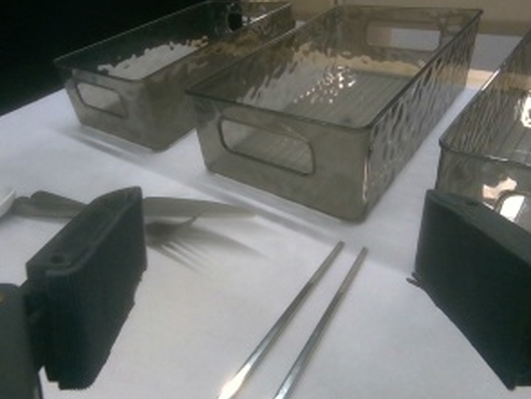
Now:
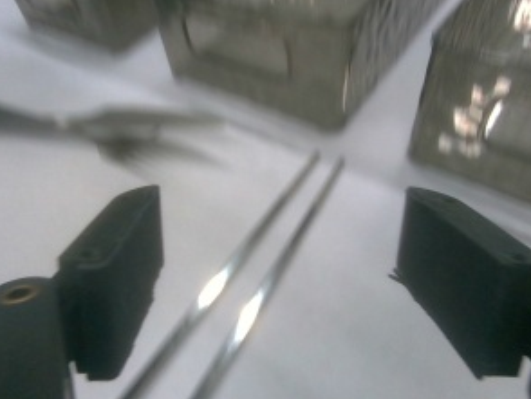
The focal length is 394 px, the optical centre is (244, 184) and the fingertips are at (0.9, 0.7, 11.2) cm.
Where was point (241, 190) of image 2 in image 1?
[270, 276]
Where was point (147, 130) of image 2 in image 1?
[183, 220]
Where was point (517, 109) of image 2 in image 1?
[528, 201]
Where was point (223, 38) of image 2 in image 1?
[252, 140]
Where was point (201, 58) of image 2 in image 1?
[233, 156]
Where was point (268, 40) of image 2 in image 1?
[293, 142]
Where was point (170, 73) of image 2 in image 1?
[205, 168]
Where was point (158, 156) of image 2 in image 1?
[191, 245]
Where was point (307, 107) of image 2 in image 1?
[330, 200]
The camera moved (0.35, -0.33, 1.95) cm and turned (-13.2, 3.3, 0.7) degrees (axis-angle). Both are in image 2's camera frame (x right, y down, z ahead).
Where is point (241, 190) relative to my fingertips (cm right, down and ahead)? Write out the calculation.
Match in image 1: (270, 276)
Lens distortion: small
Corrected for the turn = (270, 276) rotated by (13.2, -3.3, -0.7) degrees = (247, 183)
Parallax in y = 183 − 190 = -7 px, too small to triangulate
Estimated depth ≈ 23.4 cm
Right of the camera = (x − centre x) × depth / focal length = (241 − 244) × 23.4 / 394 = -0.2 cm
Down from the camera = (y − centre y) × depth / focal length = (190 − 184) × 23.4 / 394 = 0.4 cm
From the fingertips = (right, down, depth) − fingertips = (-0.2, 0.4, 23.4) − (0.9, 0.7, 11.2) = (-1.1, -0.3, 12.2) cm
Between the fingers? no
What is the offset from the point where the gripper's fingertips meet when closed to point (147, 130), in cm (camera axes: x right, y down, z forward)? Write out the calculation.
Match in image 1: (183, 220)
Lens distortion: small
Corrected for the turn = (183, 220) rotated by (13.2, -3.3, -0.7) degrees = (159, 130)
Parallax in x = 159 − 147 = 12 px
Pixels from centre = 159 − 244 = -85 px
Depth = (focal length × move right − pixels from centre × move ahead) / parallax = (394 × 0.35 − (-85) × 1.95) / 12 = (137.9 − (-165.75)) / 12 = 303.65 / 12 = 25.3 cm
Right of the camera = (x − centre x) × depth / focal length = (147 − 244) × 25.3 / 394 = -6.2 cm
Down from the camera = (y − centre y) × depth / focal length = (130 − 184) × 25.3 / 394 = -3.5 cm
From the fingertips = (right, down, depth) − fingertips = (-6.2, -3.5, 25.3) − (0.9, 0.7, 11.2) = (-7.1, -4.2, 14.1) cm
Between the fingers? no
